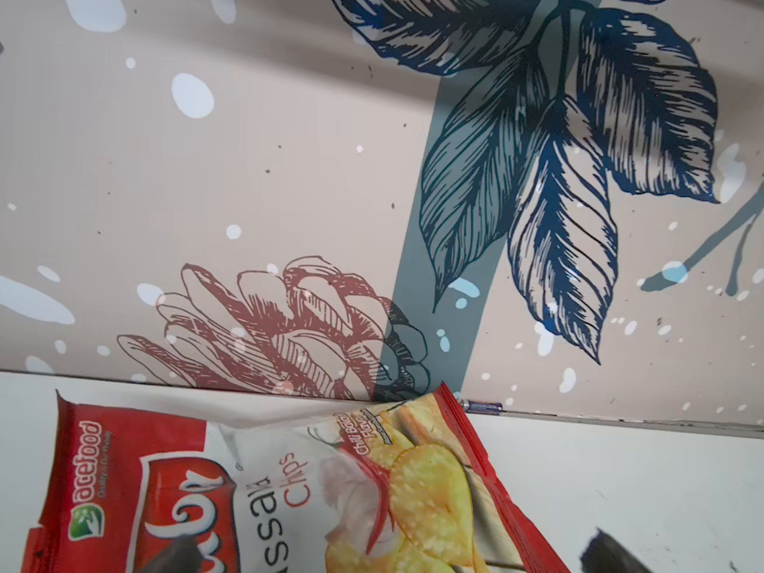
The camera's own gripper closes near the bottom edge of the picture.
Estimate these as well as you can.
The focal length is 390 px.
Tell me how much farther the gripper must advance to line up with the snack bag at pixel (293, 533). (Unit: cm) 7.3 centimeters
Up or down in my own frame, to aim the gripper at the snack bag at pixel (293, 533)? down
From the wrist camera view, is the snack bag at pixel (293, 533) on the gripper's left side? yes
